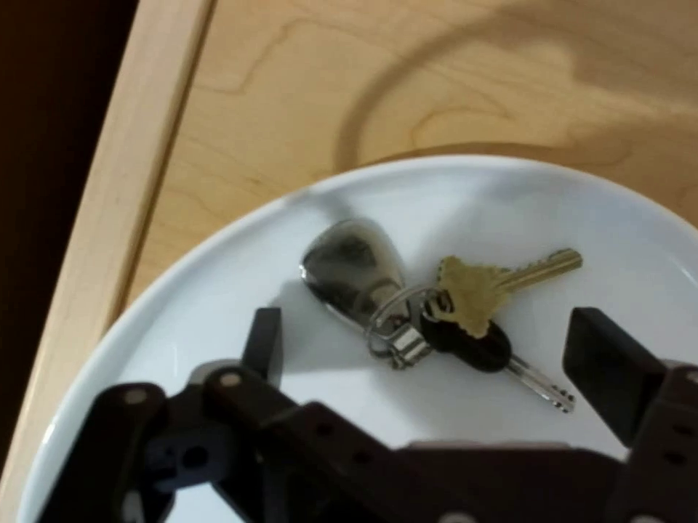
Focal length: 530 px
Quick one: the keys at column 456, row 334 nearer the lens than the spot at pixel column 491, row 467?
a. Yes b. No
b
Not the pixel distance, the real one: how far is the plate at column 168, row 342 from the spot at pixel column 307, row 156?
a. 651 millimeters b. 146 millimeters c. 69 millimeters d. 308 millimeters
c
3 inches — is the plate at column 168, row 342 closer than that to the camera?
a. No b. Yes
a
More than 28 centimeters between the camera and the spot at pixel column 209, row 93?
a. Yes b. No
b
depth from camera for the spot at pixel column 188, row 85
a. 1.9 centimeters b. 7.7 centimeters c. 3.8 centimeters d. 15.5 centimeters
d
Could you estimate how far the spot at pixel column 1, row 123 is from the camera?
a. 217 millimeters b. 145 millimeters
a
